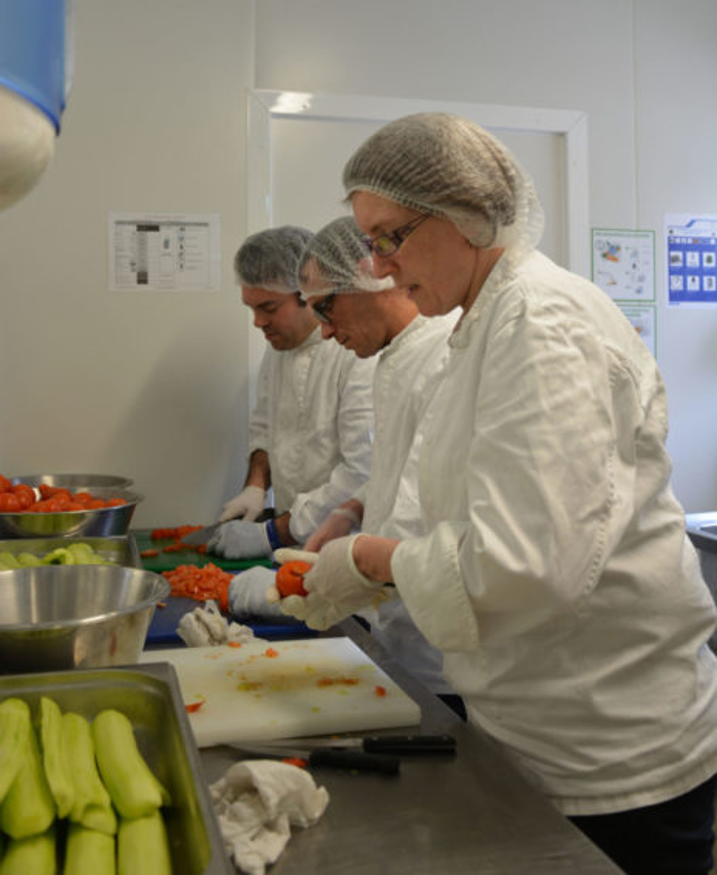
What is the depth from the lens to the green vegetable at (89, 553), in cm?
151.8
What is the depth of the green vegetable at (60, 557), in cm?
139.4
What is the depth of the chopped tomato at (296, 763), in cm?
98.0
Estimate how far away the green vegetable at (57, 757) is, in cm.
73.8
